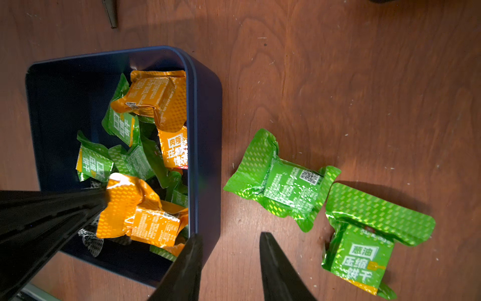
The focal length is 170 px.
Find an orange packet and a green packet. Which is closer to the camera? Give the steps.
Orange packet: at (137, 215), depth ≈ 16.3 cm
Green packet: at (289, 189), depth ≈ 14.1 cm
Depths: 14.1 < 16.3
Answer: green packet
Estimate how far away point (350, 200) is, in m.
0.137
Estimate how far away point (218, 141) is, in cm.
16.1
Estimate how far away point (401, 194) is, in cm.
13.3
